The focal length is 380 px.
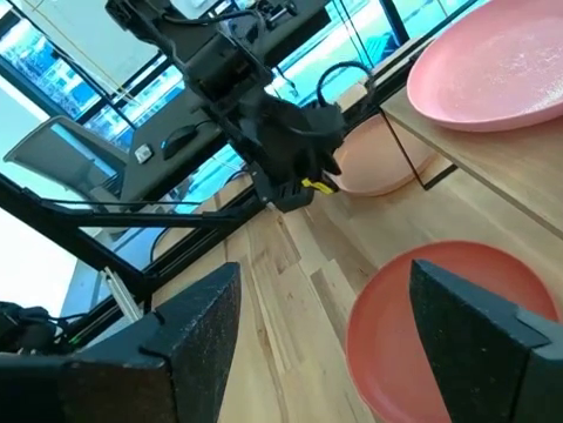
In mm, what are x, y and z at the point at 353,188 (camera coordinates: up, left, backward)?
(37, -116, -607)

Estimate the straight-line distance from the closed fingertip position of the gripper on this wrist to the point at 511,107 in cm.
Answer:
29.4

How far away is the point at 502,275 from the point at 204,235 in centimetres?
54.5

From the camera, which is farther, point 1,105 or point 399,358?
point 1,105

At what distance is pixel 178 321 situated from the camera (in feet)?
0.228

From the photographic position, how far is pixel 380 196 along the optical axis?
0.563 metres

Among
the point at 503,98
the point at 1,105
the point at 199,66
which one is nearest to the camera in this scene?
the point at 503,98

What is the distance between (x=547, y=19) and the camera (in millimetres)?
359

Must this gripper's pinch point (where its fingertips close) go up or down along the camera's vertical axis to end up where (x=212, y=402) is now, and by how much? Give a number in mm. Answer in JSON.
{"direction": "down", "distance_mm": 22}

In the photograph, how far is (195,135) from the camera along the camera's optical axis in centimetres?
102.9

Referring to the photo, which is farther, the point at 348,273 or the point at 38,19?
the point at 38,19

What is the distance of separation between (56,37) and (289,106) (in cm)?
296.0

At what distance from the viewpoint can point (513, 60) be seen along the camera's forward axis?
351mm

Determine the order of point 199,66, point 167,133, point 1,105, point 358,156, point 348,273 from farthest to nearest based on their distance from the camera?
point 1,105 → point 167,133 → point 358,156 → point 348,273 → point 199,66

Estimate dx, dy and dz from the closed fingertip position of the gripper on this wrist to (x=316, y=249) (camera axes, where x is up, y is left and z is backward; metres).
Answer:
(-0.039, -0.039, -0.462)

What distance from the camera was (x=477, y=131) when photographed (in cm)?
30.4

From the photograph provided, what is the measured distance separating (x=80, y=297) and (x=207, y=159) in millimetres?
2653

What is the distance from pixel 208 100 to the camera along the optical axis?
44.3 centimetres

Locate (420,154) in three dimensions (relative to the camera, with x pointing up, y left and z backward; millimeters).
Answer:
(84, -205, -555)

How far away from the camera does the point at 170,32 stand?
45.8 centimetres

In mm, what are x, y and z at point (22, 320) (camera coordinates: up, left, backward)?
(-209, 497, -735)

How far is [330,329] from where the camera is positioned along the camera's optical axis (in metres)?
0.465

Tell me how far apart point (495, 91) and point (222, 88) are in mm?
284

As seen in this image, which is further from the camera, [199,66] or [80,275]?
[80,275]

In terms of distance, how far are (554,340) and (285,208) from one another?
458 mm

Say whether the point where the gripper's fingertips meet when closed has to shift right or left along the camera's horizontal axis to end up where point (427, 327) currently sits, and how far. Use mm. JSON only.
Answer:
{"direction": "right", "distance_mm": 23}

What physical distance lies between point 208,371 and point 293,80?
3.110m
